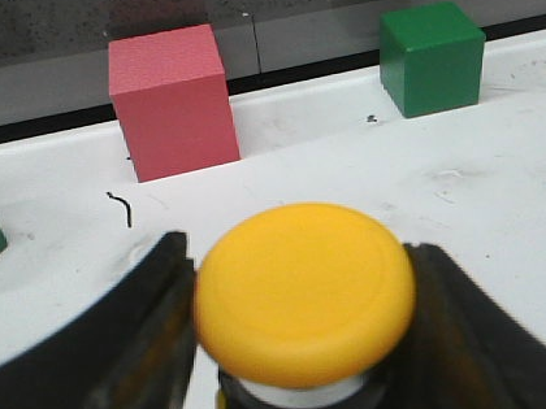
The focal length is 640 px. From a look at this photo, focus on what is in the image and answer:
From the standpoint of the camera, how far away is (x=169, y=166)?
14.22 inches

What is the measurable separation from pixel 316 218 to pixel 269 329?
0.025 meters

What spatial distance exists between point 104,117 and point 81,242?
11.5cm

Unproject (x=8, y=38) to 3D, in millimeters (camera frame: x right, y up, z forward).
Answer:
(-151, 95, 368)

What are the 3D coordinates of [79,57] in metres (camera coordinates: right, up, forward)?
(-0.116, 0.089, 0.385)

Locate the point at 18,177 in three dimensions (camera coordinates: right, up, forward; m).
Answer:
(-0.147, 0.017, 0.381)

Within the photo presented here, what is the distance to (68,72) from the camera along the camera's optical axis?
0.392 meters

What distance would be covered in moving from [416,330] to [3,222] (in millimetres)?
301

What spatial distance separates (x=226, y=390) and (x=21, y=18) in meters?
0.315

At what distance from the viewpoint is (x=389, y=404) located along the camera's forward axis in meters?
0.114

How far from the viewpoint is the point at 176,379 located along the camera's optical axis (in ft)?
0.334

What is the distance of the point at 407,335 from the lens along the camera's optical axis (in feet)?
0.347

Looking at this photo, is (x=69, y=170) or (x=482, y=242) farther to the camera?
(x=69, y=170)

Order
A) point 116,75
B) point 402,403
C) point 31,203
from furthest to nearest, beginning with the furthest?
point 31,203 → point 116,75 → point 402,403

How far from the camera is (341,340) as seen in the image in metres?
0.094

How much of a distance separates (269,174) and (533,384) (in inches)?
11.29

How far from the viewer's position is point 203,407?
25.7 centimetres

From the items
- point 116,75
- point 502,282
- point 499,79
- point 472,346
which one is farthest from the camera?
point 499,79

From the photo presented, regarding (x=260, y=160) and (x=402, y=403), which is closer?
(x=402, y=403)

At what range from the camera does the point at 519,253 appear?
0.294 meters

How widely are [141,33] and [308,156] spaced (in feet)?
0.413

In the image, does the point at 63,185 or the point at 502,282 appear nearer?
the point at 502,282

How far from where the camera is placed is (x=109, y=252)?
1.071ft
